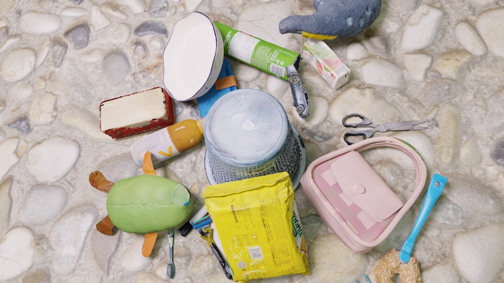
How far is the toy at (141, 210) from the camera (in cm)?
77.6
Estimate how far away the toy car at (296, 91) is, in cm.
78.5
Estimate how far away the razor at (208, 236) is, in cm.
75.8
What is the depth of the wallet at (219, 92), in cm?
86.5
